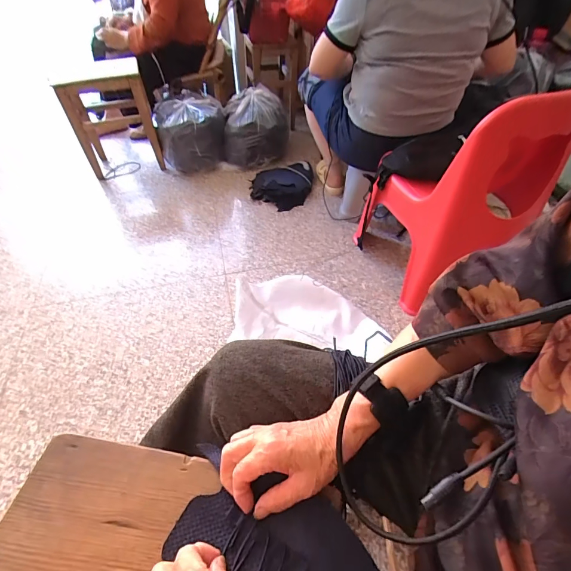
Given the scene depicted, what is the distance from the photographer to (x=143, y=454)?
38.2 cm

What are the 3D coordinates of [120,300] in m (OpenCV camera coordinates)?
(-0.517, 0.048, 1.075)

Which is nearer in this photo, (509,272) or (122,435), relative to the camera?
(509,272)

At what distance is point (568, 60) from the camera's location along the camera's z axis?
4.895 feet

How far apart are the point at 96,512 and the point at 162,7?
6.036 ft

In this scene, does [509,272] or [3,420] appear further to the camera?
[3,420]

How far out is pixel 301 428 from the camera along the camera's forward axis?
1.126 ft

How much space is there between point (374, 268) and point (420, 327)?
2.748 feet

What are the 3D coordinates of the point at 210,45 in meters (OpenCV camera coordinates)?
(-0.386, -1.235, 1.770)

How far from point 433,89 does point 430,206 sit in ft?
1.245

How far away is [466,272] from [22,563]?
50.7 cm

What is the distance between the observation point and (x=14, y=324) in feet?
3.315

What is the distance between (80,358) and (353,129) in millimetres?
1068

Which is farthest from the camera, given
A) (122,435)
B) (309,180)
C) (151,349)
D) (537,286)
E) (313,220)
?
(309,180)

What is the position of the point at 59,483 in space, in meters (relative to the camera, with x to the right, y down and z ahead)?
(-0.239, 0.210, 0.364)

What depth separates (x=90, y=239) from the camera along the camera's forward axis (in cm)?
131.8

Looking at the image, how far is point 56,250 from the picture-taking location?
1321 mm

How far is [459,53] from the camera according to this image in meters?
0.941

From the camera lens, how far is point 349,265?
1177 millimetres

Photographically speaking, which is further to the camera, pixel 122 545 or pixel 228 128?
pixel 228 128

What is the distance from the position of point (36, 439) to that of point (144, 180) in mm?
1157

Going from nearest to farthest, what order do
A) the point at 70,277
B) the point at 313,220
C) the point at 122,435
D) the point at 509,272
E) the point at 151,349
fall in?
the point at 509,272, the point at 122,435, the point at 151,349, the point at 70,277, the point at 313,220

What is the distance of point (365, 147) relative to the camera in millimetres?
1128
